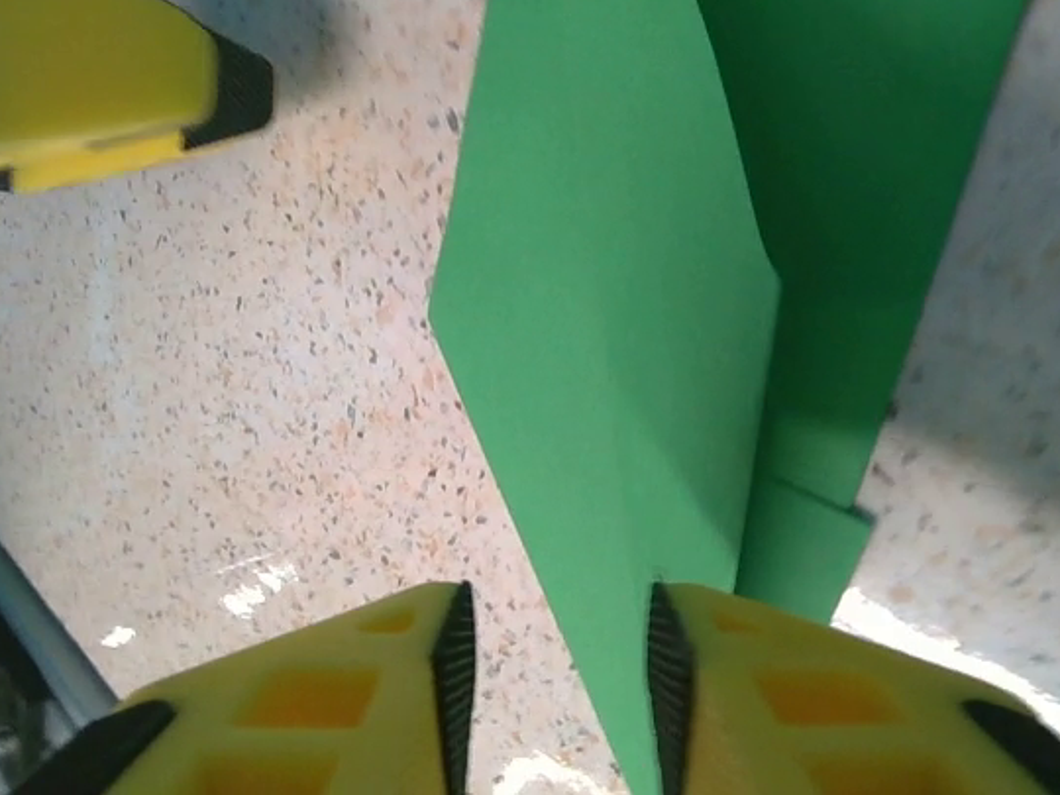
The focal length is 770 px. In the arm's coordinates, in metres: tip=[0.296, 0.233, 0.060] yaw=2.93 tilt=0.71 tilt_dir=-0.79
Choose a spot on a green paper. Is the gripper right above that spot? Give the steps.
Green paper: at (601, 303)
Where the gripper would land: (735, 507)
Error right in the image ≈ -0.028 m
Error up in the image ≈ 0.035 m
Image right, in the arm's axes = (cos(yaw), sin(yaw)) = (cos(2.93), sin(2.93)) = (-0.978, 0.210)
Image up, in the arm's axes = (-sin(yaw), cos(yaw)) = (-0.210, -0.978)
Move = error right · image right + error up · image up = -0.028 · (-0.978, 0.210) + 0.035 · (-0.210, -0.978) = (0.020, -0.040) m
Goal = tip + move = (0.296, 0.233) + (0.020, -0.040) = (0.316, 0.193) m
Distance to move = √(0.020² + (-0.040)²) = 0.045 m
Lined up (within 0.02 m)? 0.045 ≥ 0.02, so no
